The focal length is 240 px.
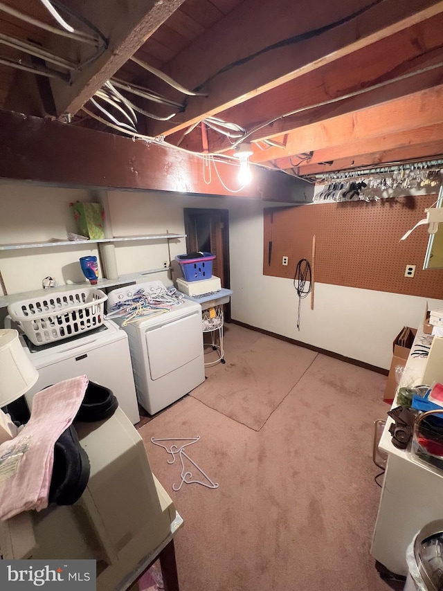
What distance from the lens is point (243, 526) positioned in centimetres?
147

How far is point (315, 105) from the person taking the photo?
0.92 metres

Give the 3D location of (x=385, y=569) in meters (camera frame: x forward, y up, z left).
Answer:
(1.26, -1.45, -0.87)

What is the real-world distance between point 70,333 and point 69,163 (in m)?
1.27

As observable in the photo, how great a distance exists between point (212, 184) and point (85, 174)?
0.85 meters

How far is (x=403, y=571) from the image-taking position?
1.18m

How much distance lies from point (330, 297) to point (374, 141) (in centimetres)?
179

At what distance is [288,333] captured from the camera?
3525mm

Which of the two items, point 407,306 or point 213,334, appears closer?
point 407,306

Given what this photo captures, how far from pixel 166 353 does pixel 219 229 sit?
224 cm

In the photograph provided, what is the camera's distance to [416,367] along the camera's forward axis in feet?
5.38

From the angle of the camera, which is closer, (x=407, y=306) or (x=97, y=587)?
(x=97, y=587)

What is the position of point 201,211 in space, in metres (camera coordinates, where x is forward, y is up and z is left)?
(3.40, 1.20, 0.29)

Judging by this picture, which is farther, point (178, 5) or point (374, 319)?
point (374, 319)

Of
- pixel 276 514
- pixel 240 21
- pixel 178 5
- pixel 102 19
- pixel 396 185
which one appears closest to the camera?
pixel 178 5

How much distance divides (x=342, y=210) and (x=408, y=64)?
210 centimetres

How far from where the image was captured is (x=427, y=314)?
2.20 m

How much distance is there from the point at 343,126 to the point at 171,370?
2.27m

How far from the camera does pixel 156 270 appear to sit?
9.57ft

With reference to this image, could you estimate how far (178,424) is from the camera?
2215 mm

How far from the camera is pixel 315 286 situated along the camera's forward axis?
3.08m

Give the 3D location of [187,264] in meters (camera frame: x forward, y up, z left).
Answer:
(2.67, 0.35, 0.38)

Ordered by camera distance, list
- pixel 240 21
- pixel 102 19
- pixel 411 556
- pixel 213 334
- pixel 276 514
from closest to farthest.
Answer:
pixel 102 19, pixel 240 21, pixel 411 556, pixel 276 514, pixel 213 334
